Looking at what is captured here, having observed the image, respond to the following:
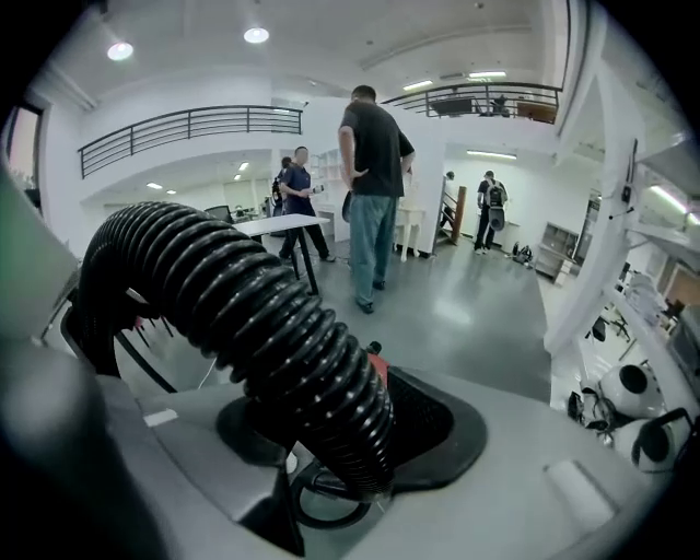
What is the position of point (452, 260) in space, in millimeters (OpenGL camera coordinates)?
(1734, 391, -2527)

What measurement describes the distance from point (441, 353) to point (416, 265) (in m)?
1.544

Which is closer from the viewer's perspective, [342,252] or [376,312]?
[376,312]

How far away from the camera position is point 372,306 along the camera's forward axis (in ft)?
4.950

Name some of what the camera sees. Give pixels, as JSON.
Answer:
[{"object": "hose", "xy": [253, 306]}]

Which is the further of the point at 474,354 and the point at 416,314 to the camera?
the point at 416,314

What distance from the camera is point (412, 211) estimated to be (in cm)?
212.4

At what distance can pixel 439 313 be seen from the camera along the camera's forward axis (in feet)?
4.588

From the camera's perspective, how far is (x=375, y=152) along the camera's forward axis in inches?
35.05

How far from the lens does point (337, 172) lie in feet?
10.101

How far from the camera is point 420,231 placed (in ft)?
8.149

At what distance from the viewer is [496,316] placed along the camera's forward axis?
1.303m

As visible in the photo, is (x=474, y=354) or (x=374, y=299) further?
(x=374, y=299)

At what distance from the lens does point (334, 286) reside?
182.8 cm

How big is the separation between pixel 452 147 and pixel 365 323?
4946 mm

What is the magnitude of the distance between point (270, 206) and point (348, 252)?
8.239 feet

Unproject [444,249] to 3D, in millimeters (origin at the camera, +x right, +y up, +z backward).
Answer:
(1902, 683, -3021)

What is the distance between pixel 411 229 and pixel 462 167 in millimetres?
2920
